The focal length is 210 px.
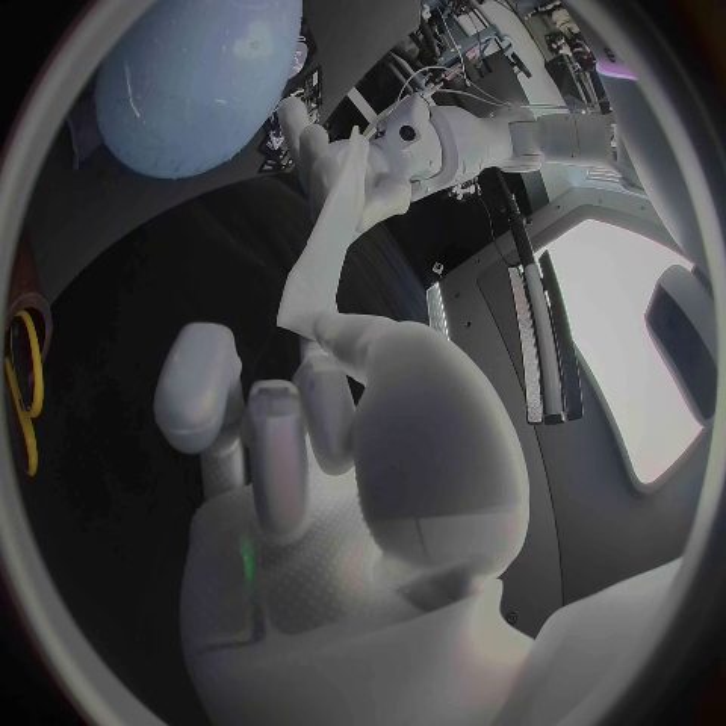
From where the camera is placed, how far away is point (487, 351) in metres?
1.80

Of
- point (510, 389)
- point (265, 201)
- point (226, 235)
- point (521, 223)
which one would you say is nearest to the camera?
point (521, 223)

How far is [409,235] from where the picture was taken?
8.907 ft

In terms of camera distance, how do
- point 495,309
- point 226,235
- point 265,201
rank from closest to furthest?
point 226,235
point 265,201
point 495,309

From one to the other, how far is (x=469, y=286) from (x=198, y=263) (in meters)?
2.87

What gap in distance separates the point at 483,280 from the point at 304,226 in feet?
7.61

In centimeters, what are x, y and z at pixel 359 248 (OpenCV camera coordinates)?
(1.7, -72.7, 153.4)

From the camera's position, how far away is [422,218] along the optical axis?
99.87 inches

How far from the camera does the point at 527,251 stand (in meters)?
0.44

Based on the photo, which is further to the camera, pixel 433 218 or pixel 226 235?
pixel 433 218

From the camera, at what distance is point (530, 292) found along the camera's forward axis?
0.43 meters

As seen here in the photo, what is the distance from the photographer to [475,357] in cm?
188.1

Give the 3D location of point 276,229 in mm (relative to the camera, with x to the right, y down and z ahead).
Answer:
(-389, -511, 852)

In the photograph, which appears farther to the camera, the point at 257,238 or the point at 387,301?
the point at 387,301

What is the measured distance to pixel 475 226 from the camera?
7.796ft

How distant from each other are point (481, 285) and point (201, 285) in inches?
110.46

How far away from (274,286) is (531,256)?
2.986 feet

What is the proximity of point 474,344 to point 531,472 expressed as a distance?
1.24 m

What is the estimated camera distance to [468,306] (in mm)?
2312

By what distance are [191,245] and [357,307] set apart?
36.43 inches

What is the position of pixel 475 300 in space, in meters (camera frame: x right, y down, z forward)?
(1.483, -0.620, 2.251)

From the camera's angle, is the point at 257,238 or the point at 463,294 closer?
the point at 257,238

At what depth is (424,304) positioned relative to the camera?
2736 millimetres
